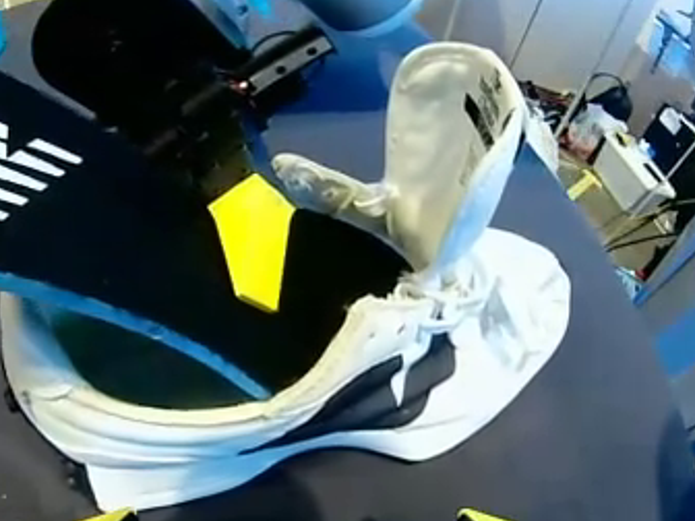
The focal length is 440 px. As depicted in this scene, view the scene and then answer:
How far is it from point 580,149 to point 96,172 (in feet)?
8.218

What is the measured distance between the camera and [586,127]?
6.696 feet

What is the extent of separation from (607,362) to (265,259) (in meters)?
0.270

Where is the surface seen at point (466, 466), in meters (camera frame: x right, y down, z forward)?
(0.066, 0.107, 0.209)

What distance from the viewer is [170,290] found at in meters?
0.103

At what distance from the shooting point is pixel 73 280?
75mm

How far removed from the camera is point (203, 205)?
134 millimetres

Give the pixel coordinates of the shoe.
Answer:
(418, 331)

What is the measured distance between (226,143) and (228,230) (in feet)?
0.130

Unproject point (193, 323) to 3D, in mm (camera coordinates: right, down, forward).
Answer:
(-39, 15, 106)

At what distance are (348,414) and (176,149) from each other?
0.128 metres

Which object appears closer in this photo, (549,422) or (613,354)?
(549,422)

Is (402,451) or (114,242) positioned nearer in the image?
(114,242)

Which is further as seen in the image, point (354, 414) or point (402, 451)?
point (402, 451)

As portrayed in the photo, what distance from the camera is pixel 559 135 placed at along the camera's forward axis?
6.700ft

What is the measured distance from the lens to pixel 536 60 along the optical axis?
2223mm

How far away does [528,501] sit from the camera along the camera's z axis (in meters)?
0.202

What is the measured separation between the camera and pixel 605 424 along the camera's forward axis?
0.244 metres
